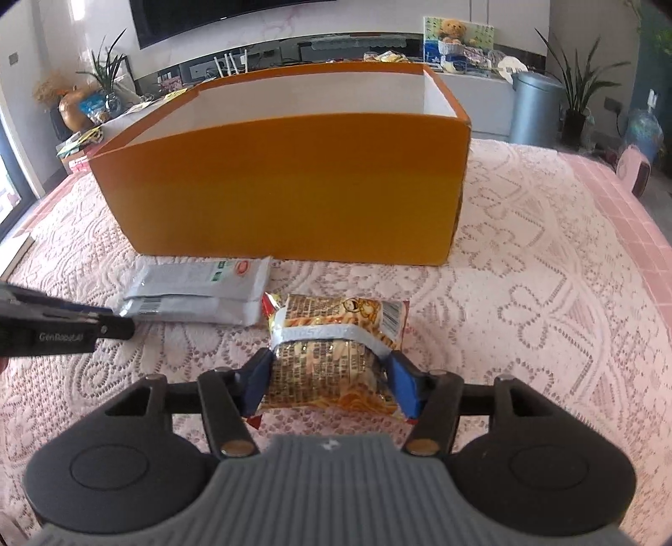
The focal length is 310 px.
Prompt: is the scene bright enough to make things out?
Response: Yes, the scene is lit well enough to see the objects clearly.

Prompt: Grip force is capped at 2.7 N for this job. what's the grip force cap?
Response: 2.7 N

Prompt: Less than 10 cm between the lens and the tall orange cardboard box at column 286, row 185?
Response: No.

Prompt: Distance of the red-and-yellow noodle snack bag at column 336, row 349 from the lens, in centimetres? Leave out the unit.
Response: 12.6

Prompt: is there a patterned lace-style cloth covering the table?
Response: Yes, a patterned lace-style cloth covers the table.

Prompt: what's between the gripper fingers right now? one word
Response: Packet

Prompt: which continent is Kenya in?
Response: Kenya is in Africa.

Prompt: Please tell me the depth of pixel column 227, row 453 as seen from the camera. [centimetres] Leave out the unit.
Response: 5.5

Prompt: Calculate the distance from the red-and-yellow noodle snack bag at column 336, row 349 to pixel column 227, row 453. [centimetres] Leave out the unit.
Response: 7.5

